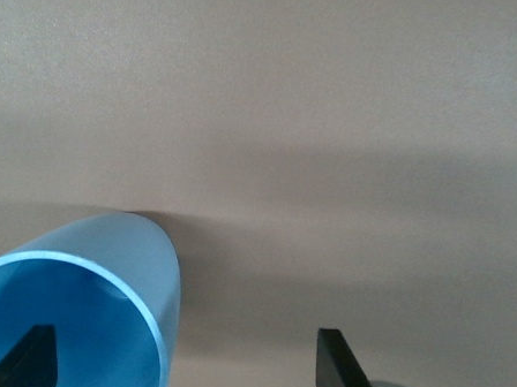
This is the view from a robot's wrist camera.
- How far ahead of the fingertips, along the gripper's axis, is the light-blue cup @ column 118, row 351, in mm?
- Around 43 millimeters
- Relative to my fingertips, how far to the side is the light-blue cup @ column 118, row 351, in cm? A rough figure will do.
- 4 centimeters to the left
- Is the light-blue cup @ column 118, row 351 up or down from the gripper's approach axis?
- Down
